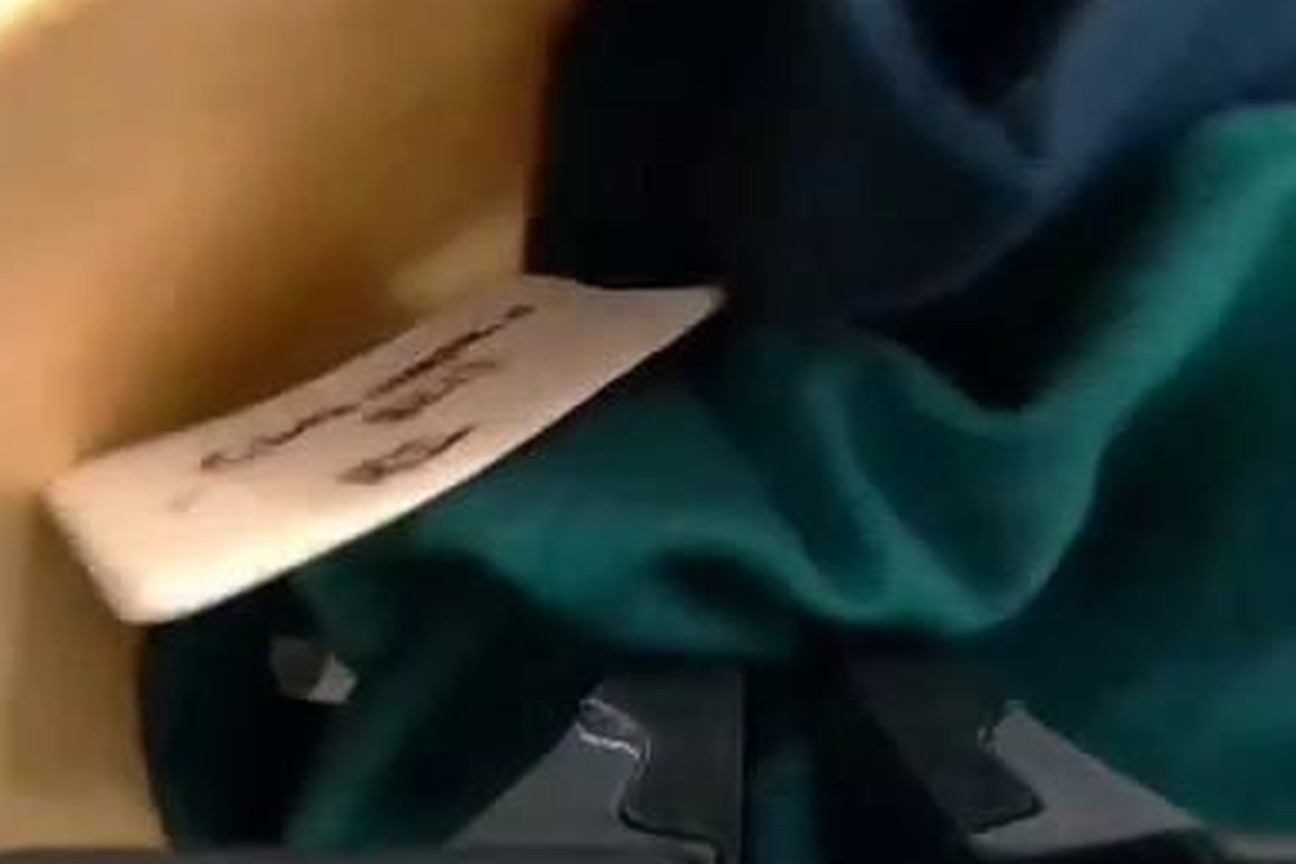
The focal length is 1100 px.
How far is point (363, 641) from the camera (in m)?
0.095
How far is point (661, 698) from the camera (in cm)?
7.6
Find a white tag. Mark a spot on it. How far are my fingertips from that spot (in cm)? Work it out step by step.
Where the fingertips would meet: pixel (785, 630), depth ≈ 10.9 cm
White tag: pixel (202, 510), depth ≈ 8.2 cm
Forward = object depth - fingertip depth = 8.2 - 10.9 = -2.7 cm
Right of the fingertips ≈ -4.6 cm
Down from the fingertips ≈ -1.4 cm
Total distance = √(forward² + right² + down²) = √((-2.7)² + (-4.6)² + (-1.4)²) = 5.5 cm
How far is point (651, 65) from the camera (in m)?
0.092
